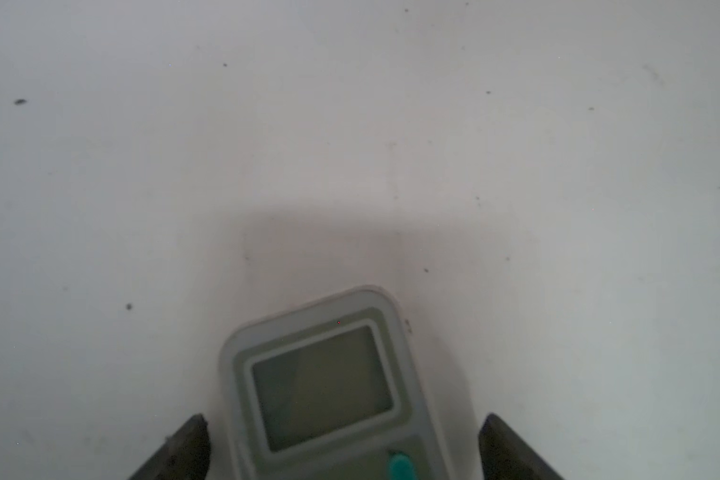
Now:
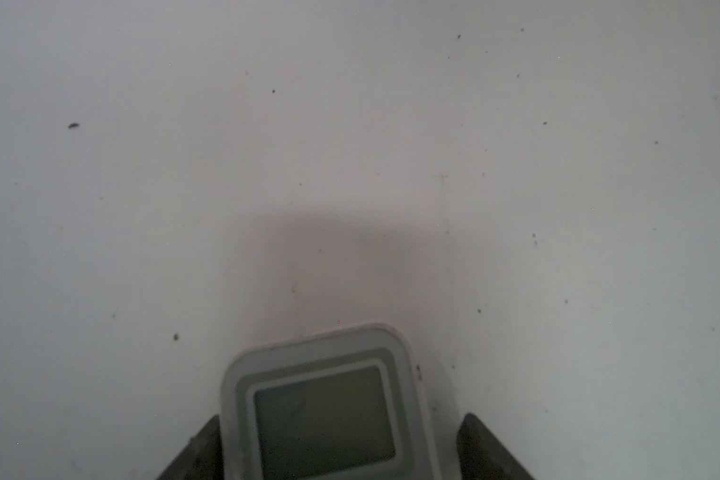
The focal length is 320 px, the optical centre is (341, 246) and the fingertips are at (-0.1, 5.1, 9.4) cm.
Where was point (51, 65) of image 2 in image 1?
out of view
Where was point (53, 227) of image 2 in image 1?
[0, 205]
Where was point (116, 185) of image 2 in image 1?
[67, 162]
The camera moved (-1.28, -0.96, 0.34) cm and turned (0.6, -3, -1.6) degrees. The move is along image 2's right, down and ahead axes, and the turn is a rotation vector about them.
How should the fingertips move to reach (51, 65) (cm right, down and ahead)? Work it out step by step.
Match in image 1: out of view, so can't triangulate
Estimated depth ≈ 12.6 cm
Right of the camera ≈ -11.5 cm
Down from the camera ≈ -6.7 cm
From the fingertips = (right, down, depth) - fingertips = (-11.5, -6.7, 12.6) - (-0.1, 5.1, 9.4) = (-11.4, -11.8, 3.2) cm
Is that point where the fingertips would close? no
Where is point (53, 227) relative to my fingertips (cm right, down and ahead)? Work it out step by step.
Match in image 1: (0, 205)
Lens distortion: small
Without the rotation = (0, 205) rotated by (-0.6, 3, 1.6) degrees = (35, 202)
Disparity in y = 202 - 227 = -25 px
Pixels from centre = 202 - 246 = -44 px
Depth = (focal length · move down - pixels from centre · move ahead) / disparity = (320 · (-0.96) - (-44) · 0.34) / (-25) = (-307.2 - (-14.96)) / (-25) = -292.24 / (-25) = 11.7 cm
Right of the camera = (x - centre x) · depth / focal length = (53 - 341) · 11.7 / 320 = -10.5 cm
Down from the camera = (y - centre y) · depth / focal length = (227 - 246) · 11.7 / 320 = -0.7 cm
From the fingertips = (right, down, depth) - fingertips = (-10.5, -0.7, 11.7) - (-0.1, 5.1, 9.4) = (-10.4, -5.8, 2.3) cm
Is that point where the fingertips would close? no
